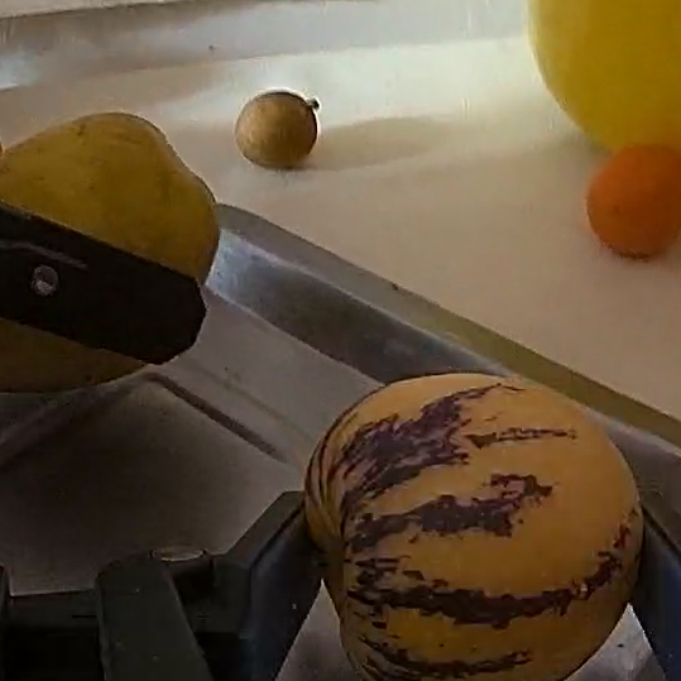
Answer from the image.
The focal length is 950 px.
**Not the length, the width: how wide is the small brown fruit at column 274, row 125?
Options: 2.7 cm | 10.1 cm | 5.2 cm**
2.7 cm

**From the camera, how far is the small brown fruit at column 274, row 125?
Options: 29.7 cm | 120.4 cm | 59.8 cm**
29.7 cm

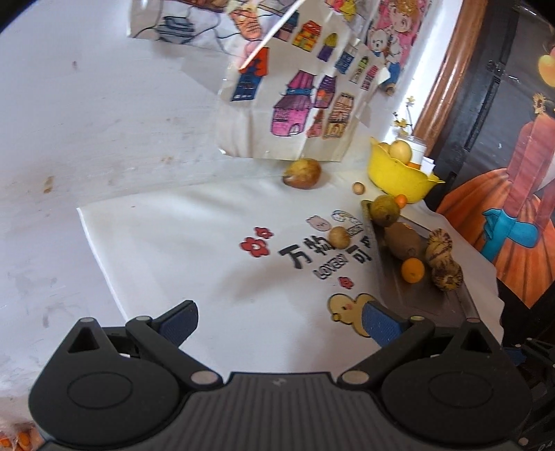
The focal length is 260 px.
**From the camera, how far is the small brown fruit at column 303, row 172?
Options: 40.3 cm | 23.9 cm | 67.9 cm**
40.3 cm

